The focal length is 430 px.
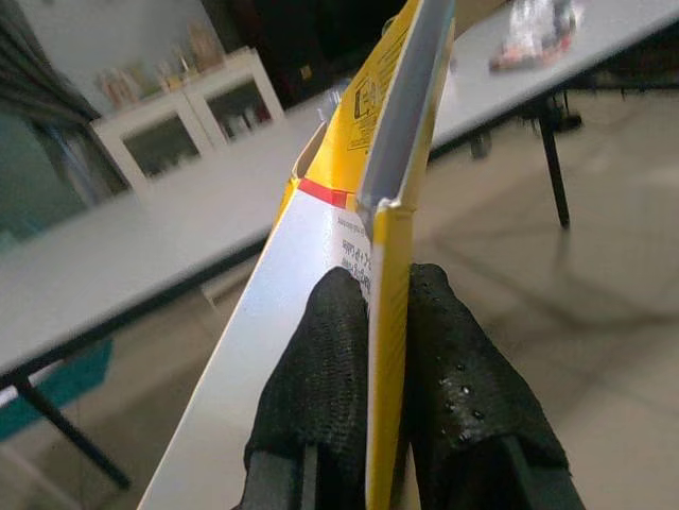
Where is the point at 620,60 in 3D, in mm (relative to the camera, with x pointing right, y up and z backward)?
(338, 235, -516)

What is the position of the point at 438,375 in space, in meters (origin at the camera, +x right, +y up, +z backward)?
(0.014, -0.017, -0.061)

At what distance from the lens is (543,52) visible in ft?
1.980

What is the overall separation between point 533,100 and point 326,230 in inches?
18.62

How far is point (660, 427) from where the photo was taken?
779 mm

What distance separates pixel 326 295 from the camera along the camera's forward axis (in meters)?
0.077

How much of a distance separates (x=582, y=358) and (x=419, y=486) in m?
1.029

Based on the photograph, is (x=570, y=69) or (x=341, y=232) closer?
(x=341, y=232)

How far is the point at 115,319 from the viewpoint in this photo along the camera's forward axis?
1.386 ft

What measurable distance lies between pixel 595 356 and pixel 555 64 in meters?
0.655

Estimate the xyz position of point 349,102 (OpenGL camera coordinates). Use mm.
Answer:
(2, 48, -136)

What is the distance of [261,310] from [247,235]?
1.168 ft

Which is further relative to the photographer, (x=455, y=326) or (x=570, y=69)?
(x=570, y=69)

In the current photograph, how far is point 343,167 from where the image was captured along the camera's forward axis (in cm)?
13.6

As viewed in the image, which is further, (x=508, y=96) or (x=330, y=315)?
(x=508, y=96)

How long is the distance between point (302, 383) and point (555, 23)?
71.5cm

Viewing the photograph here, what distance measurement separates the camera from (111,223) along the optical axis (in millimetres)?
796

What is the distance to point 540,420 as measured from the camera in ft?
0.197

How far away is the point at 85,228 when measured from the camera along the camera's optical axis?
32.54 inches

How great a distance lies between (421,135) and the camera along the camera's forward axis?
0.069m

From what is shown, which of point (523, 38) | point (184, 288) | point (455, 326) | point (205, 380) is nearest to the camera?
point (455, 326)

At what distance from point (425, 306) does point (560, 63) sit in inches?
24.14

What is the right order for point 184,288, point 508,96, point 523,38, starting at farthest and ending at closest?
point 523,38 > point 508,96 > point 184,288
